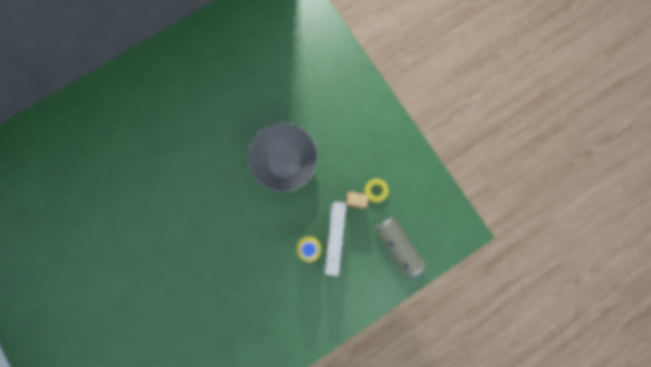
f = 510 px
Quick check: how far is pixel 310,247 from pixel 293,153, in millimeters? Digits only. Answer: 254
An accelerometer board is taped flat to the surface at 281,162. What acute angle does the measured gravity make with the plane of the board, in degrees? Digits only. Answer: 90
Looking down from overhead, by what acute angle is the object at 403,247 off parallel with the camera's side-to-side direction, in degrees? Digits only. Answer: 57
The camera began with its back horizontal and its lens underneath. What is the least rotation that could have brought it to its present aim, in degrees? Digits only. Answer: 6
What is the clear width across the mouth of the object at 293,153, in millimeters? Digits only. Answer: 155
